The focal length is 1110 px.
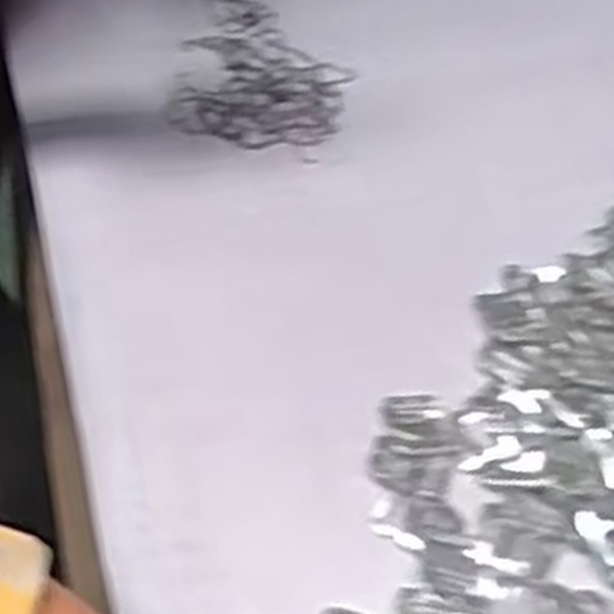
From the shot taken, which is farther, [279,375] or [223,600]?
[279,375]

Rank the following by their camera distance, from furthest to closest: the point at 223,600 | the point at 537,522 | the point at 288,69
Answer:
the point at 288,69
the point at 537,522
the point at 223,600

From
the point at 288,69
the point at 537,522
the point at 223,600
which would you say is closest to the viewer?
the point at 223,600

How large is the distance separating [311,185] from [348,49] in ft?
0.50

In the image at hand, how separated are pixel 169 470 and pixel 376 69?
1.112 ft

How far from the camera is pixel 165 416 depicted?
0.53m

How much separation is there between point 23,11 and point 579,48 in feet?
1.21

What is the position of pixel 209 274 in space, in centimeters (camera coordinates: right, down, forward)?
(-5.2, -1.7, 58.0)

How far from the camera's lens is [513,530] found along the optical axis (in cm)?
51.4

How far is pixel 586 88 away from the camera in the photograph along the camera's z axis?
731 mm

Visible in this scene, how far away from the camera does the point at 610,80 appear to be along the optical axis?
73.9 centimetres

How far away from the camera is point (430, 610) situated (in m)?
0.48

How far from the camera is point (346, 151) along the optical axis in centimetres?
66.8

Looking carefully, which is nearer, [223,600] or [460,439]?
[223,600]

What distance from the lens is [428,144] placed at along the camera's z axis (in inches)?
26.76

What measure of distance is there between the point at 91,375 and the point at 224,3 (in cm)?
32.8

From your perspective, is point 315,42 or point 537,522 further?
point 315,42

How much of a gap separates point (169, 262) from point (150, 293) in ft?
0.08

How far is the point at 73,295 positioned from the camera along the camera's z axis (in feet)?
1.84

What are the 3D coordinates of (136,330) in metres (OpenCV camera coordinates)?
(-0.086, 0.012, 0.551)

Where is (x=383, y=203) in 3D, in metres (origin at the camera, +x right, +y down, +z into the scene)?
(0.042, -0.059, 0.632)

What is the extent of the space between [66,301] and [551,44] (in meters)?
0.38

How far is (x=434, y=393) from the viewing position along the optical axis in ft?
1.82
